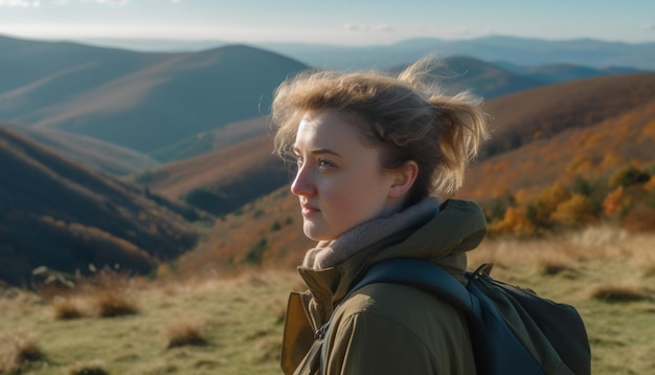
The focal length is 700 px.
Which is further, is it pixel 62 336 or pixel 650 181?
pixel 650 181

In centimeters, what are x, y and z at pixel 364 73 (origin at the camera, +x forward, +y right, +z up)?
(202, 11, 33)

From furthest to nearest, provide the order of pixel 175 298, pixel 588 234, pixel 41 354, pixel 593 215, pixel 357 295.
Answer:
1. pixel 593 215
2. pixel 588 234
3. pixel 175 298
4. pixel 41 354
5. pixel 357 295

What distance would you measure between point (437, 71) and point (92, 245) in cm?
5853

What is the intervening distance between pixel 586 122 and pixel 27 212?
47318mm

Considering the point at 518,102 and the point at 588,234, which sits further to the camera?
the point at 518,102

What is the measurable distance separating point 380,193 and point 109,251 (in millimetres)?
57248

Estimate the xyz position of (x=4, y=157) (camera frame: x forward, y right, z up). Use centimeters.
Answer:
(7019, -3218, 297)

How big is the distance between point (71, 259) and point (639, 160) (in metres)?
42.9

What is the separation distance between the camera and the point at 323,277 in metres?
1.82

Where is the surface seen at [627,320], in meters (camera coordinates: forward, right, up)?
(5.82, 2.48, -1.09)

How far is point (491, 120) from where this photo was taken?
97.7 inches

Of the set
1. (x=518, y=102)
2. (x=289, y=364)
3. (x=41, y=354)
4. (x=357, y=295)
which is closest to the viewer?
(x=357, y=295)

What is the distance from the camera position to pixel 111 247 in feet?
186

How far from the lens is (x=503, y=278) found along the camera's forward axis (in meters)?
7.97

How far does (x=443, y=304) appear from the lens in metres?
1.65

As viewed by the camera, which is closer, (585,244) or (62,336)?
(62,336)

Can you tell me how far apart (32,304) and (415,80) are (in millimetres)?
8152

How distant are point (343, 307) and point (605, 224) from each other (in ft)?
44.1

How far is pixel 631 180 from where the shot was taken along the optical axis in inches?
753

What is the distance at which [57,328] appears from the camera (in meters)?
7.20

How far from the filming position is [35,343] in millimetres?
5996

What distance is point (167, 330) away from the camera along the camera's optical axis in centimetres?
622
